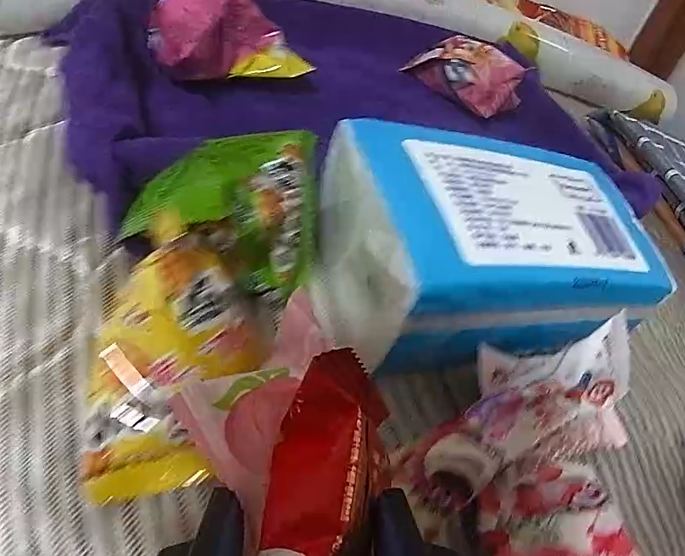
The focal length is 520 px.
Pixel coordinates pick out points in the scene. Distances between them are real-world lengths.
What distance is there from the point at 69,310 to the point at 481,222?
15.5 cm

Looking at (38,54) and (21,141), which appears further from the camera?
(38,54)

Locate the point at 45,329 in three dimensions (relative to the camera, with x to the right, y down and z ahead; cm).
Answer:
(-10.8, 1.5, 16.8)

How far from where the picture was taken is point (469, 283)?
16.6cm

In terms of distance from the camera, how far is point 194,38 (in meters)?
0.241

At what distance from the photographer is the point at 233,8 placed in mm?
266

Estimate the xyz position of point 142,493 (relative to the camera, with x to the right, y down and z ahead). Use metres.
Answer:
(-0.060, 0.063, 0.138)

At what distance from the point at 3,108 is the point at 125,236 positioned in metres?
0.160

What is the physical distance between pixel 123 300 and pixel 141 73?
0.633 feet

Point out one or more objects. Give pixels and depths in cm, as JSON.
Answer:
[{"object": "red packet", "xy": [315, 503], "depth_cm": 10.5}]

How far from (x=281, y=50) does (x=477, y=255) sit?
0.191 meters

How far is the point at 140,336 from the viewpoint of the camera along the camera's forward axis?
0.136m

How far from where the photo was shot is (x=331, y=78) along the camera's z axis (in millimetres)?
345

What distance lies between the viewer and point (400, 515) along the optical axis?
0.099m

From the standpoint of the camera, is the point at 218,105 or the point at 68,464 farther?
the point at 218,105

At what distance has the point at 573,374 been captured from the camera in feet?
0.549

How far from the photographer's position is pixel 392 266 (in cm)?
17.2

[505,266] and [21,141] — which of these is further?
[21,141]
